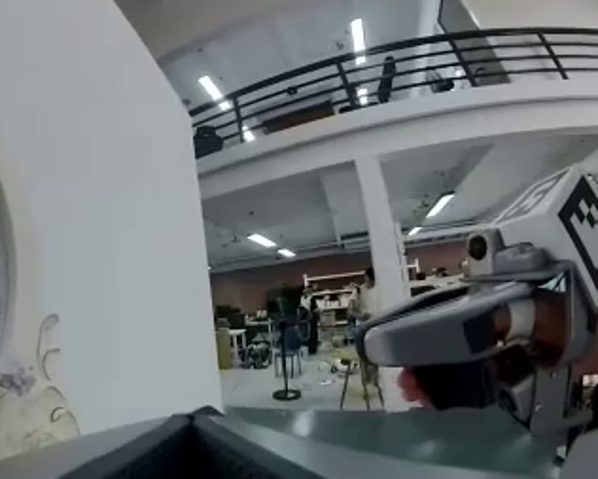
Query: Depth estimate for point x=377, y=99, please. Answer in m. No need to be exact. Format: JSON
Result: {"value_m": 3.55}
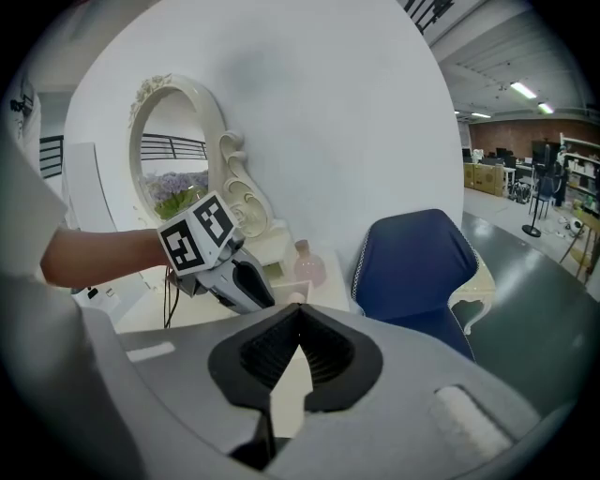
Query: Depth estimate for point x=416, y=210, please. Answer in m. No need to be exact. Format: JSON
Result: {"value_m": 0.39}
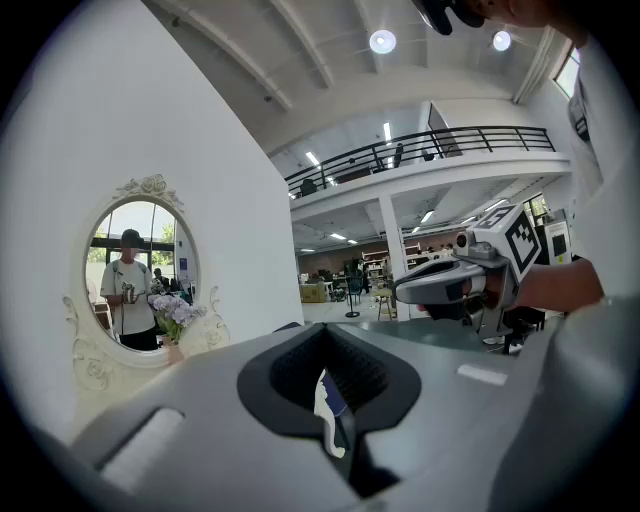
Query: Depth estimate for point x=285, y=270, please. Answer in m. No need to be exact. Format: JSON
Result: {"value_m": 1.16}
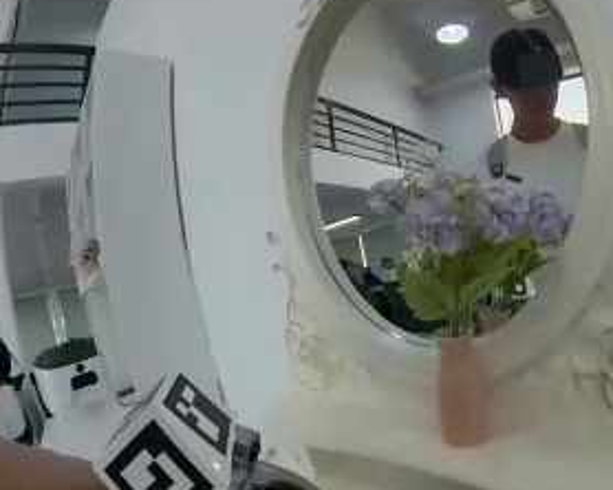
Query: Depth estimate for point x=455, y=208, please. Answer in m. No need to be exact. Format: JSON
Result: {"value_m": 0.23}
